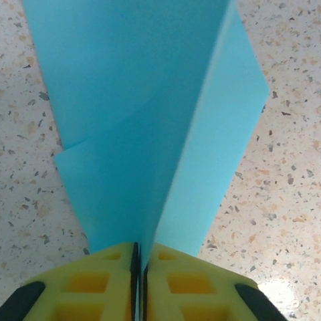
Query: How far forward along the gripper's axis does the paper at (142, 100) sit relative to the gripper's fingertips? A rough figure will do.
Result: approximately 5 cm
